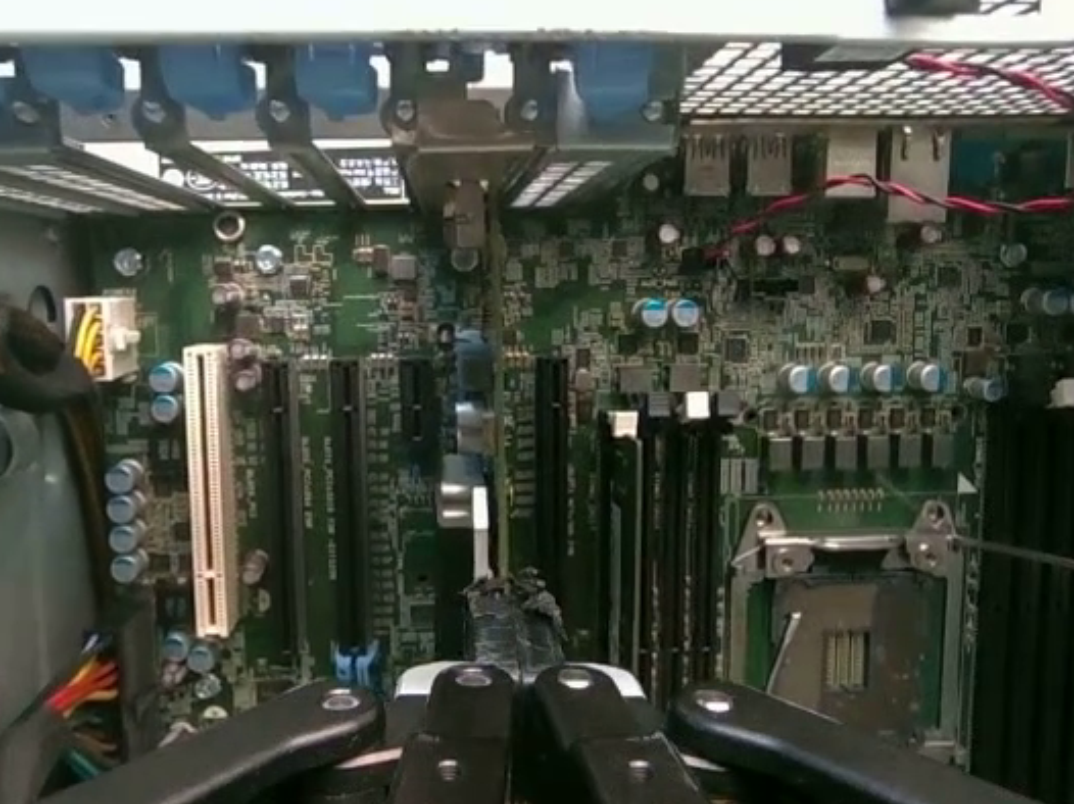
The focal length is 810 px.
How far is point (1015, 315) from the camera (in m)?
0.250
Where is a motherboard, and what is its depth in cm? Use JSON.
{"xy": [650, 405], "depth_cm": 23.0}
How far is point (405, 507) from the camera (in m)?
0.248
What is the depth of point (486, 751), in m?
0.089
